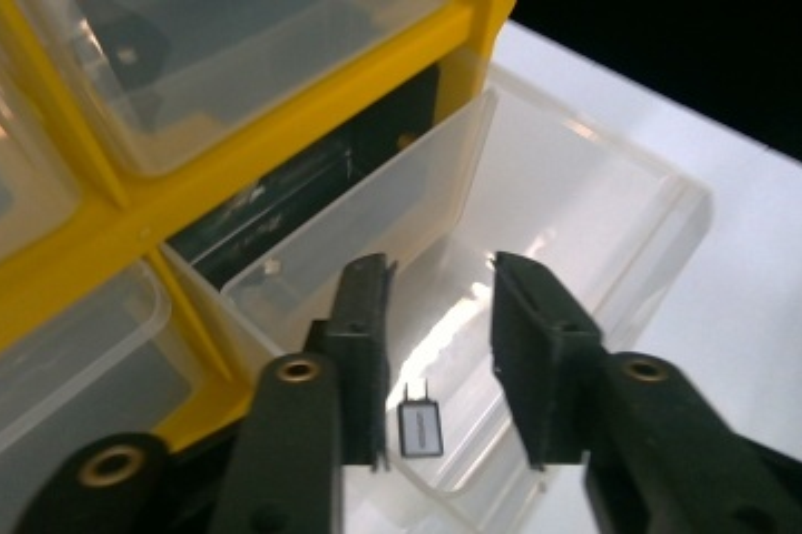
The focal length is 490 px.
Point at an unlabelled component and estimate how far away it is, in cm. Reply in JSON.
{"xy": [422, 428], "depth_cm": 16.6}
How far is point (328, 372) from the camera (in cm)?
6.7
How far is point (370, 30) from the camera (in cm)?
13.1
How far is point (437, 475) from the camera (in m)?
0.19
